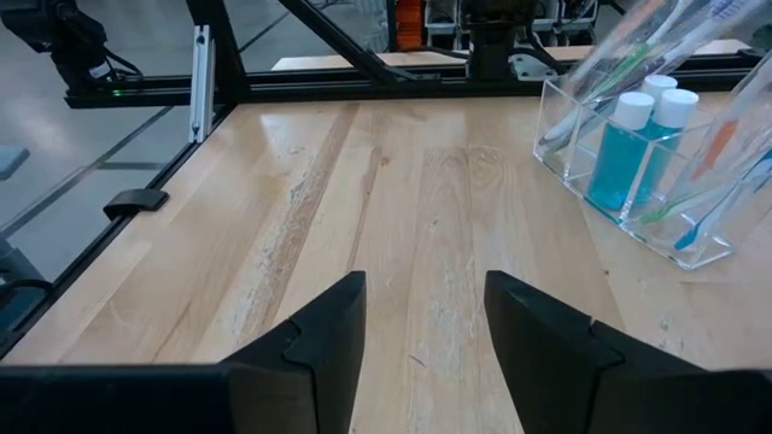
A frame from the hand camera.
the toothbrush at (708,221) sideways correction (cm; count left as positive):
-20.6
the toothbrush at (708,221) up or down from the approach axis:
down
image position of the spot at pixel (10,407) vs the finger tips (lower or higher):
lower
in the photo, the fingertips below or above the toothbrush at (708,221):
below
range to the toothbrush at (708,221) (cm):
26.0
